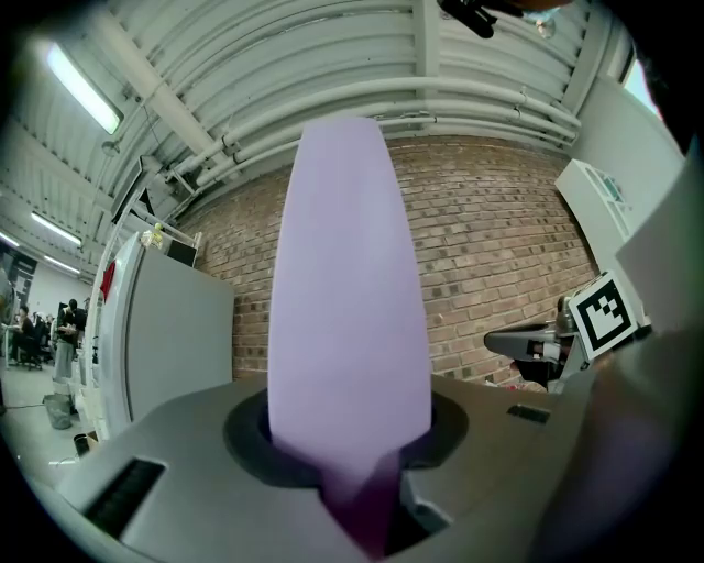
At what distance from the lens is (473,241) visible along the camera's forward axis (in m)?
0.70

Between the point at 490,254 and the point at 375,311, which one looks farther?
the point at 490,254

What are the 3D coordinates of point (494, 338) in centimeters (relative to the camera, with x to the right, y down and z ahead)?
(19.5, 7.6, 17.7)

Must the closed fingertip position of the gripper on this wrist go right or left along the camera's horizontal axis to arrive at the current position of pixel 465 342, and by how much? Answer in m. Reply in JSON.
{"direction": "right", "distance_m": 0.466}

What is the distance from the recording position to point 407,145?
1005 millimetres

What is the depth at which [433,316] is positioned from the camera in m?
0.64

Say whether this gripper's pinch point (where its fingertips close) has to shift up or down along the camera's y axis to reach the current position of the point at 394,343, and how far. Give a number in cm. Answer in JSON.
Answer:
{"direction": "up", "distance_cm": 2.9}

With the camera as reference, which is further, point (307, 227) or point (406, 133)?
point (406, 133)

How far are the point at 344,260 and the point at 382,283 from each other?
0.064 ft

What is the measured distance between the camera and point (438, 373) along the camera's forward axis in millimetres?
570

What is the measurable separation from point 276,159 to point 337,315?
1.79 meters

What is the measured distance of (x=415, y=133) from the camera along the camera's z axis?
1.04 meters

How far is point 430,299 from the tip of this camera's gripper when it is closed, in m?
0.65

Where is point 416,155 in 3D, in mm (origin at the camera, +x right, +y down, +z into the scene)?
(458, -890, 954)

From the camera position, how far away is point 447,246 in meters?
0.72

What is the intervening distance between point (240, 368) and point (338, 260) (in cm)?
98.5

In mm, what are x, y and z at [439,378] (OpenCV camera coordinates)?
(50, 55, 80)

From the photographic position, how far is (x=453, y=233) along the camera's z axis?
28.84 inches

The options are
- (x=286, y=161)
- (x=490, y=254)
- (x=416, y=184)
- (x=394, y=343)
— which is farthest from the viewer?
(x=286, y=161)

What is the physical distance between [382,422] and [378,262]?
68mm

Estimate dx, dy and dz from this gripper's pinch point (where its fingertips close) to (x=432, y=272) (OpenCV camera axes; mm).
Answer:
(358, -98, 587)

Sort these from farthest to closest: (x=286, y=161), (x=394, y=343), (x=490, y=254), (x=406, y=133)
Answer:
(x=286, y=161) > (x=406, y=133) > (x=490, y=254) > (x=394, y=343)

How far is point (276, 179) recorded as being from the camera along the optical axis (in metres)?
1.13

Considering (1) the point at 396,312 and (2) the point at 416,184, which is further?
(2) the point at 416,184

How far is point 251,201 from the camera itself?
1.11 m

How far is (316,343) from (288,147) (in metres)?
1.43

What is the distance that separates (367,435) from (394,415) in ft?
0.04
